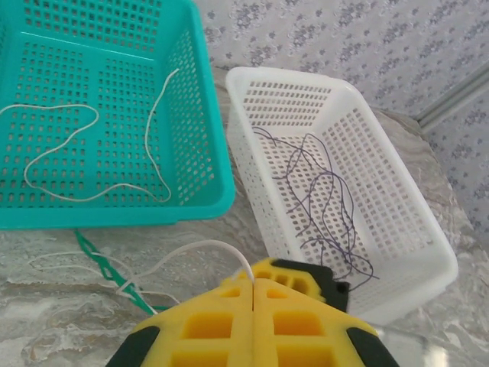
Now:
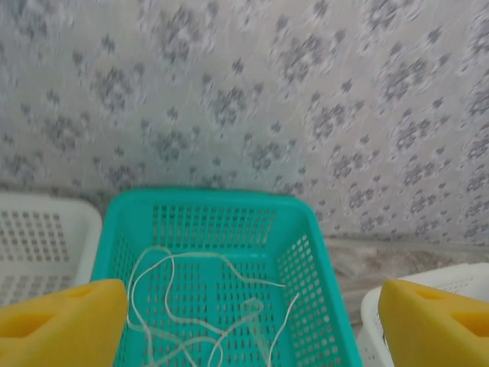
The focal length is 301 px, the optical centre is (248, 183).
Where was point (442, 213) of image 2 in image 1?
[320, 53]
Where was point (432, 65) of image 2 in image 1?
out of view
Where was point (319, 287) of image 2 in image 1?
[193, 62]
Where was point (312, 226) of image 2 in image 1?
[194, 16]
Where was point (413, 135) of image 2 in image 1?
out of view
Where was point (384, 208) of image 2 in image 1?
[270, 35]
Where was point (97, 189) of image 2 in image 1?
out of view
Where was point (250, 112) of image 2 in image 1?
out of view
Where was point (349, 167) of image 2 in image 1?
out of view
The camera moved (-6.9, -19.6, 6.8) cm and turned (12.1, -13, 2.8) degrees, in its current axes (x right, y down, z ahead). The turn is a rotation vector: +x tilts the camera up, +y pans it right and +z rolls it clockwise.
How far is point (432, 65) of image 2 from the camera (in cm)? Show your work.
In image 1: out of view, so can't triangulate
Depth by eye ≈ 30.1 cm
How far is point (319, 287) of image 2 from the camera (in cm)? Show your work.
In image 1: (193, 62)
Lens distortion: small
With the camera's turn undone = (193, 62) rotated by (-12.1, 13, -2.8) degrees = (259, 134)
Disparity in y = 134 − 287 = -153 px
Pixels from centre = 134 − 183 = -49 px
Depth = (focal length × move down − pixels from centre × move ahead) ÷ disparity = (301 × (-19.6) − (-49) × 6.8) ÷ (-153) = (-5899.6 − (-333.2)) ÷ (-153) = -5566.4 ÷ (-153) = 36.4 cm
